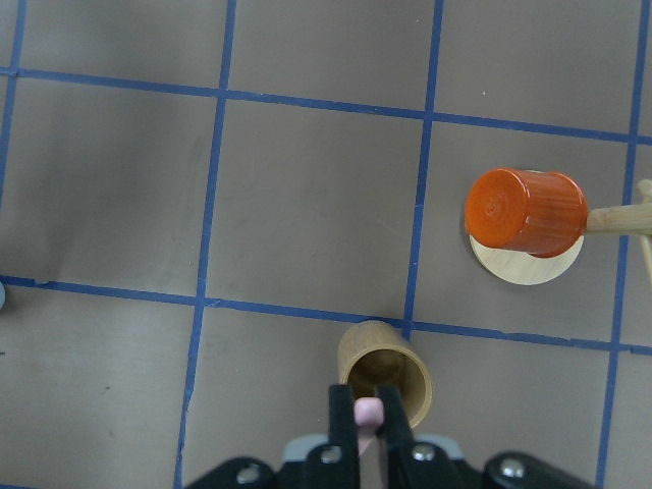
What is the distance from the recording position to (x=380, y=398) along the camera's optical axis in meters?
0.147

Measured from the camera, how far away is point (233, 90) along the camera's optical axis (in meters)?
0.537

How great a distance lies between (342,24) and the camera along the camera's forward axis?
1.762 feet

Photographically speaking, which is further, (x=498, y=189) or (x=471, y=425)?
(x=471, y=425)

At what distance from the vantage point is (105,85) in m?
0.538

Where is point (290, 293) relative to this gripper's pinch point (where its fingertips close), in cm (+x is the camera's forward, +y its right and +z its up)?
(37.6, -5.4, 0.2)

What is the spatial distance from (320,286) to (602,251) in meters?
0.322

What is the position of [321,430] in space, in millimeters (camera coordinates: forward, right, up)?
(536, -8, -210)

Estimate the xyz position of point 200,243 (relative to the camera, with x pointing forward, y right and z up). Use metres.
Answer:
(0.537, -0.145, 0.001)

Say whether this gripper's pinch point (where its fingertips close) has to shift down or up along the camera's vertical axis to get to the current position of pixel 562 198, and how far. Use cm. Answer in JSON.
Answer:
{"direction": "up", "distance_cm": 9.5}

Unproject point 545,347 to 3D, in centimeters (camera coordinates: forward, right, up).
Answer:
(53.6, 24.6, -11.7)

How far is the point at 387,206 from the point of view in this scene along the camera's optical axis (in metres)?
0.536

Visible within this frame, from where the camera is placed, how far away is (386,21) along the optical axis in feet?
1.761

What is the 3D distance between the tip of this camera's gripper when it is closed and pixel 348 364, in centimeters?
25.5

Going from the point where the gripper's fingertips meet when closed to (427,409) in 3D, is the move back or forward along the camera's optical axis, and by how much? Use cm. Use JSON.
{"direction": "forward", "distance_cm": 24.9}

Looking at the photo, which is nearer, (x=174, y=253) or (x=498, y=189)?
(x=498, y=189)

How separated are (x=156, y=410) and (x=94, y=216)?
0.757 feet

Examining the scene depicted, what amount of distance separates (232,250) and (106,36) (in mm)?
283

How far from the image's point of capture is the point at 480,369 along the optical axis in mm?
536

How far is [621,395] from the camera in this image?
1.757 feet

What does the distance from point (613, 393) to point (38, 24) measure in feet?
2.557

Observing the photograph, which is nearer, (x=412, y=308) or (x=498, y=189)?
(x=498, y=189)

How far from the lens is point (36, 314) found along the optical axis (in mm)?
538

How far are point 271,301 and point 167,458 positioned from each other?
215mm

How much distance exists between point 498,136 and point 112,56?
44.8cm
